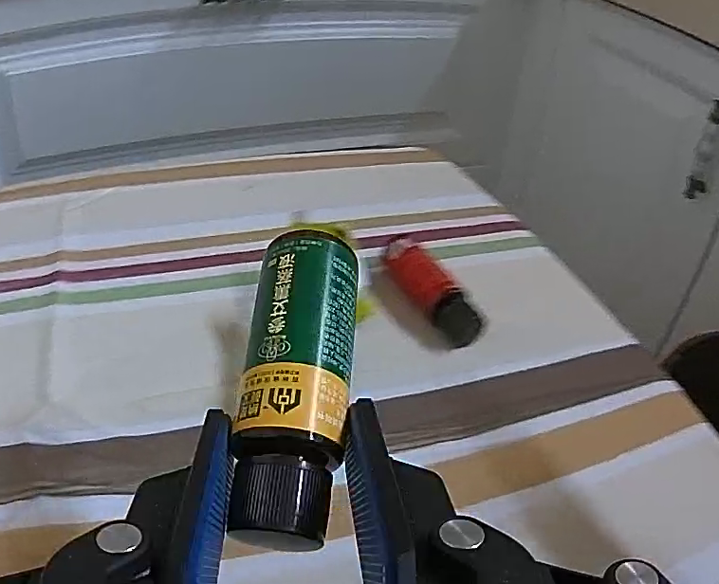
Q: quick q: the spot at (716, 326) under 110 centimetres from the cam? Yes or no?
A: yes
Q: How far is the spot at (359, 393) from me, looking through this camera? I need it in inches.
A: 9.9 inches or so.
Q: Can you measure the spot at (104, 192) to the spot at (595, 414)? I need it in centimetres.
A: The distance is about 33.0 centimetres.
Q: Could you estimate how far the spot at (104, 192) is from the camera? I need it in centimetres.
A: About 36.6 centimetres from the camera.
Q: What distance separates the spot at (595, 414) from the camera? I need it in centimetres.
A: I'd say 25.1 centimetres.
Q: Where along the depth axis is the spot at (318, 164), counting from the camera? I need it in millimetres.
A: Depth: 424 millimetres.
